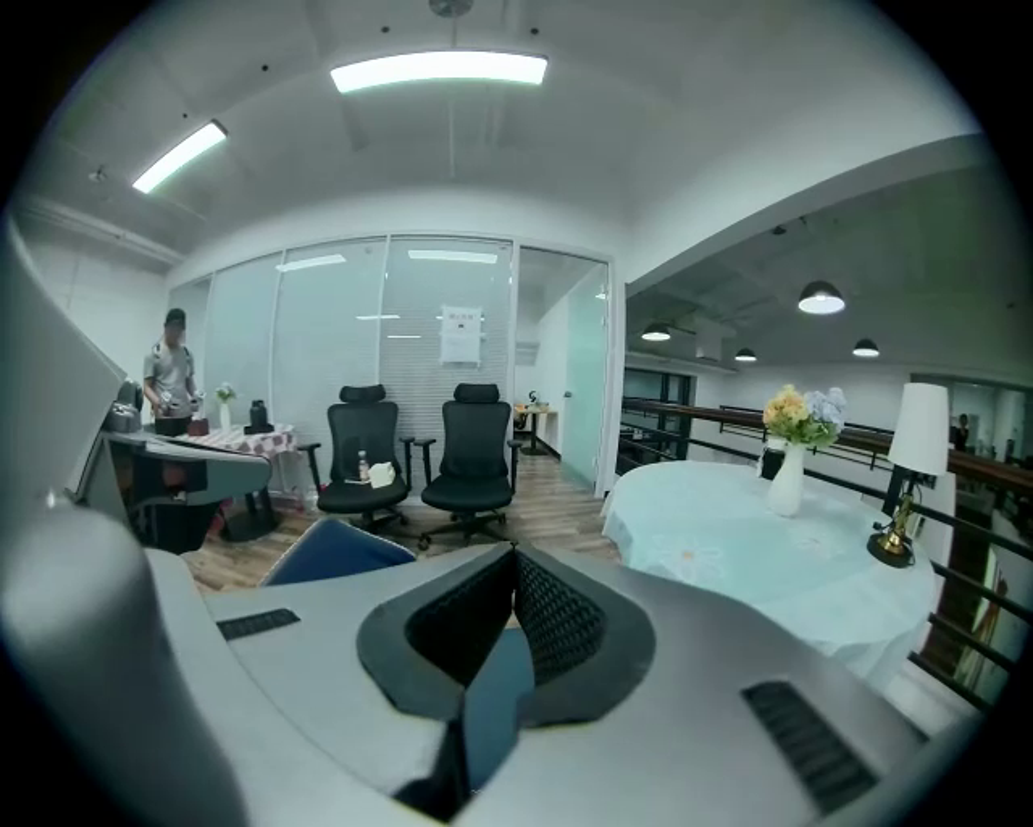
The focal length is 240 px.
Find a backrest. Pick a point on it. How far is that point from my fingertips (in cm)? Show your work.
Where the fingertips would meet: pixel (502, 534), depth ≈ 10.7 cm
Backrest: pixel (475, 420), depth ≈ 177.5 cm
Forward = object depth - fingertip depth = 177.5 - 10.7 = 166.8 cm
Right of the fingertips ≈ -30.2 cm
Down from the fingertips ≈ -4.5 cm
Straight-line distance = √(forward² + right² + down²) = √(166.8² + (-30.2)² + (-4.5)²) = 169.6 cm
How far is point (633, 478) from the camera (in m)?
0.776
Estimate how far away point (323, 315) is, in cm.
164.5
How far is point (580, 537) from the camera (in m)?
1.675
